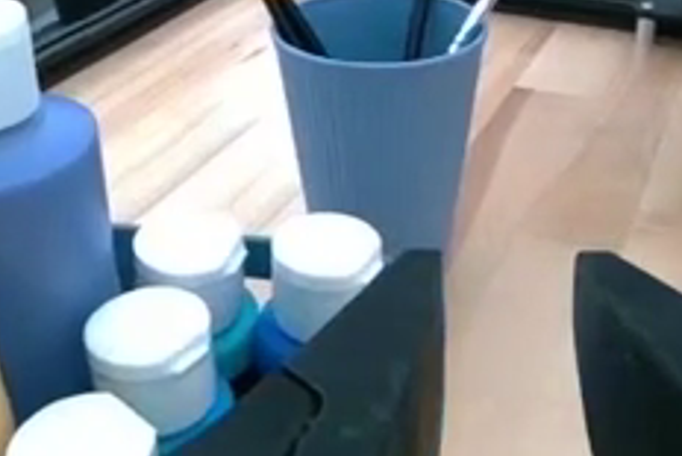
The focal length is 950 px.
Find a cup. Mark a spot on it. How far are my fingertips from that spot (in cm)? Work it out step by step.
Where the fingertips would meet: pixel (513, 301), depth ~ 11.0 cm
Cup: pixel (380, 107), depth ~ 34.7 cm
Ahead = object depth - fingertip depth = 34.7 - 11.0 = 23.7 cm
Right of the fingertips ~ -2.6 cm
Down from the fingertips ~ -2.9 cm
Straight-line distance = sqrt(ahead**2 + right**2 + down**2) = sqrt(23.7**2 + (-2.6)**2 + (-2.9)**2) = 24.0 cm
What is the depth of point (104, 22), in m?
0.60
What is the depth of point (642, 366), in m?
0.08
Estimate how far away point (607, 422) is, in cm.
9.1
